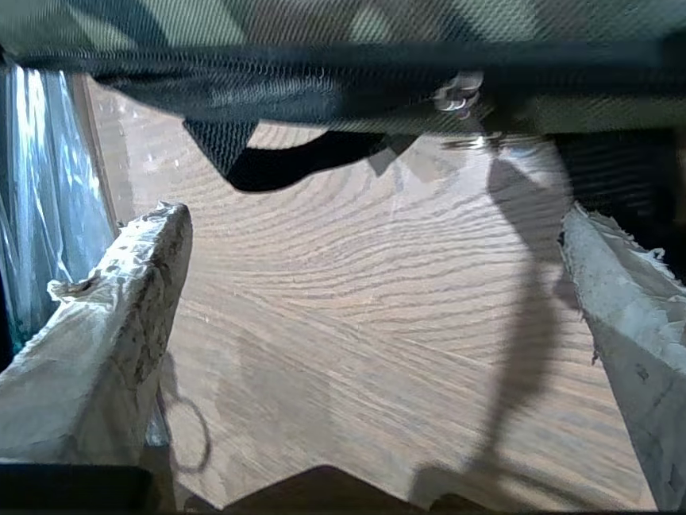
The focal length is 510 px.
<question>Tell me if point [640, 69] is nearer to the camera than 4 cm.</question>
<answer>no</answer>
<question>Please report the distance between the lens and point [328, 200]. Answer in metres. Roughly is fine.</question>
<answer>about 0.34 m</answer>
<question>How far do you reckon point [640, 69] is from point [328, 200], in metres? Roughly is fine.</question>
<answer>about 0.25 m</answer>
